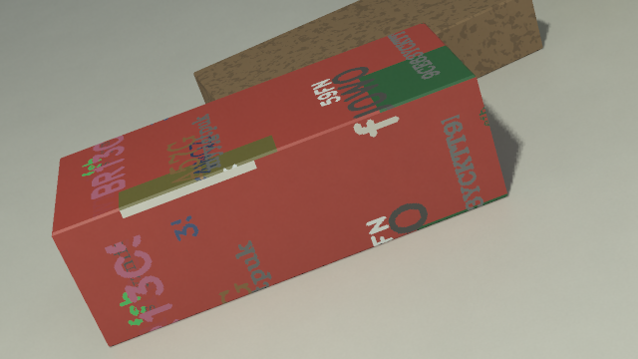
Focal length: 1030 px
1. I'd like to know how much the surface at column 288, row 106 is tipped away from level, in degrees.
0
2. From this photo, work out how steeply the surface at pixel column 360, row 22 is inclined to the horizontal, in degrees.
0
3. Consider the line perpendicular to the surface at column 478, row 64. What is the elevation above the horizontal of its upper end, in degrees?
0
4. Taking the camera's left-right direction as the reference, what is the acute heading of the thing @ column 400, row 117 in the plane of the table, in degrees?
11
